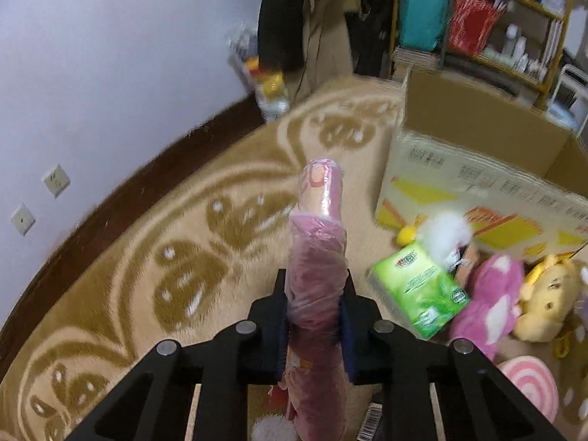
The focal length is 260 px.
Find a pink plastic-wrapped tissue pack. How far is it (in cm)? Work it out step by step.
Position in the image: (318, 255)
Edge pixels: (287, 304), (339, 304)
Size in the image = 339 - 287 = 52 px
True size ≈ 1.9 cm
Depth = focal length × true size / size in the image = 260 × 1.9 / 52 = 9.5 cm
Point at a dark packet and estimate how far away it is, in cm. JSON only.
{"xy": [371, 425], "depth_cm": 12.6}
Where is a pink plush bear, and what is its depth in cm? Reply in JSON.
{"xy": [488, 302], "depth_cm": 16.1}
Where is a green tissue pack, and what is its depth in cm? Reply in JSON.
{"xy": [420, 294], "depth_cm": 18.2}
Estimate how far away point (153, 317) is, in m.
0.205
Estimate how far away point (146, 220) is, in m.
0.288
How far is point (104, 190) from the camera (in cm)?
78.5
